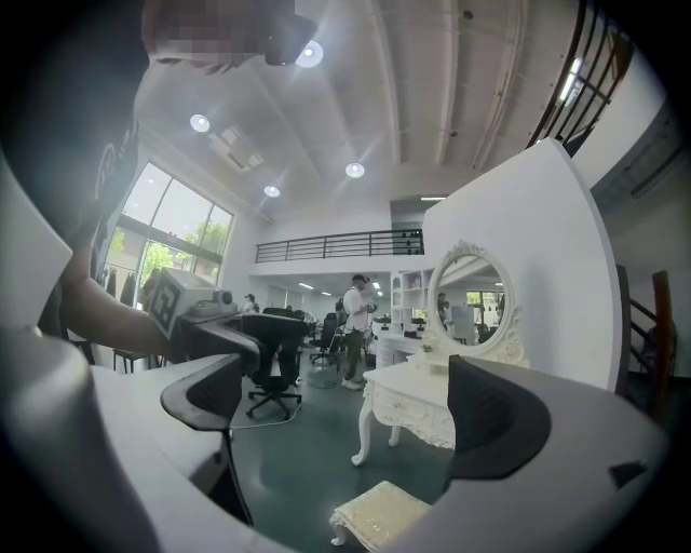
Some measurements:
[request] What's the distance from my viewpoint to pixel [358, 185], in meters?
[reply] 4.912 m
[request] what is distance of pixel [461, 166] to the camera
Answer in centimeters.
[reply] 388.1 cm
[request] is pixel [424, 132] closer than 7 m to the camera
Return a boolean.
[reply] True
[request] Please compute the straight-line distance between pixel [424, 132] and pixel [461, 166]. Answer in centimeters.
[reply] 170.5 cm
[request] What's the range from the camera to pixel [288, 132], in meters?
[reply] 3.190 m
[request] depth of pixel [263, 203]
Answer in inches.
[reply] 209.6 in
